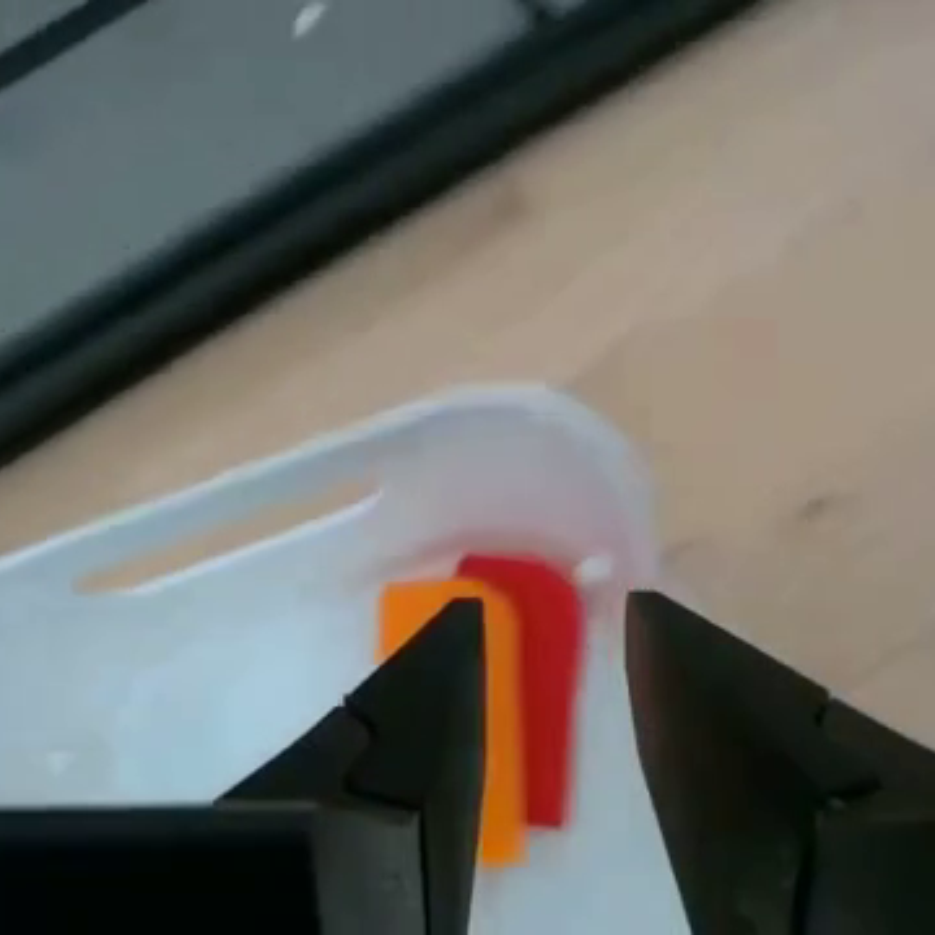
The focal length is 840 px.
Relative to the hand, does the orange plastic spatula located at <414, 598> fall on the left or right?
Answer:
Left.
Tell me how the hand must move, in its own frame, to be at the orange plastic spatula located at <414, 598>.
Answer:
2.3 cm left, then 3.8 cm down, then 7.7 cm forward.
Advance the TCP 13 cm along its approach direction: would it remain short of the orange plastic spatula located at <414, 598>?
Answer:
No.
